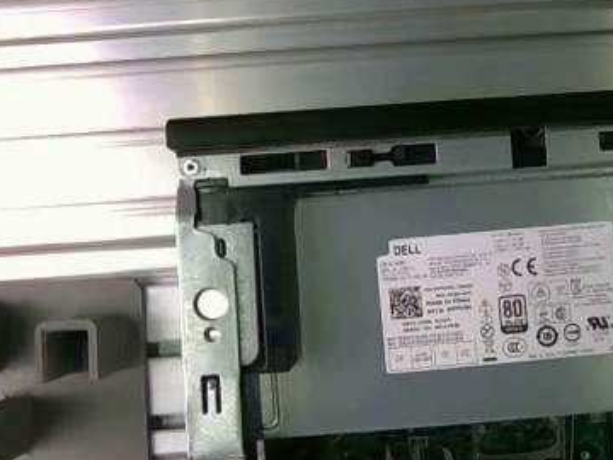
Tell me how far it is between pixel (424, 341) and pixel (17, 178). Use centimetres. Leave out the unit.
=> 27.5
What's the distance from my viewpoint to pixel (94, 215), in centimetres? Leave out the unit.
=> 38.8
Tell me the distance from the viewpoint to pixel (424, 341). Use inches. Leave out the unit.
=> 8.4
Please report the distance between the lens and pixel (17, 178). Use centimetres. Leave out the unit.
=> 39.2
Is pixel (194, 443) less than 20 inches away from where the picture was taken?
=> Yes.
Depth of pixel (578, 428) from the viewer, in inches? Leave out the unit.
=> 13.5
